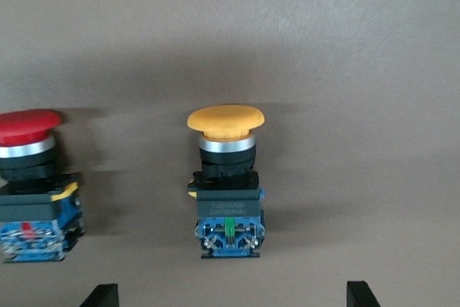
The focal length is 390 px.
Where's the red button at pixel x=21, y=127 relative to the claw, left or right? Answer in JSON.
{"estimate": "left"}
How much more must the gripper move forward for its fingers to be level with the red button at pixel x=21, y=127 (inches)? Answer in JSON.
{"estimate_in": 1.5}
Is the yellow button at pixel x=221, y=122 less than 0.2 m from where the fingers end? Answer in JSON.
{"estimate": true}
